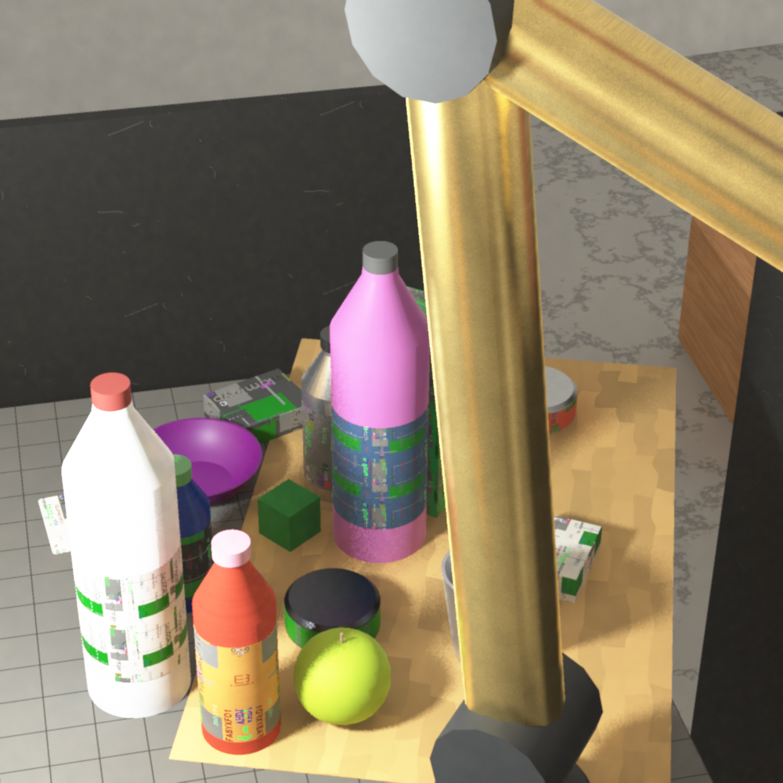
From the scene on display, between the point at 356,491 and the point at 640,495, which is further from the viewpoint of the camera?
the point at 640,495

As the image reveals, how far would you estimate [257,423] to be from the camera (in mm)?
1856

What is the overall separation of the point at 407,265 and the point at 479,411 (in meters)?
0.976

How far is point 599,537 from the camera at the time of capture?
1722 mm

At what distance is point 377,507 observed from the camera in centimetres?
168.4

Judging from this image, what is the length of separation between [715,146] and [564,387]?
87.1cm

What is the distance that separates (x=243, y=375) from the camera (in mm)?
2207

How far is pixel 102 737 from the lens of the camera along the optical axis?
5.044ft

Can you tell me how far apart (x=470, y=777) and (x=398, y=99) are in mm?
907

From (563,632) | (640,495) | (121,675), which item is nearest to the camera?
(121,675)

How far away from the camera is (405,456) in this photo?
1.659 m

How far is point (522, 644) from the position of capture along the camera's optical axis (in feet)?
4.302

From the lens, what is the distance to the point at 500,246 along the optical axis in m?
1.146

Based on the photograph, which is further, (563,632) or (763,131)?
(563,632)

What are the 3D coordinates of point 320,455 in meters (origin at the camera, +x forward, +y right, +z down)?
(1.765, -0.068, 0.061)

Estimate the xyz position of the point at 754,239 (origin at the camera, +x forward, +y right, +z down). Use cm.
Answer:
(104.9, 20.6, -8.6)

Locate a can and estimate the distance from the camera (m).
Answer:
(330,604), 1.621 m

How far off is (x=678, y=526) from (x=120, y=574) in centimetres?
179.7

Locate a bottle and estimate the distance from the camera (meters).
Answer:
(380, 413), 1.624 meters
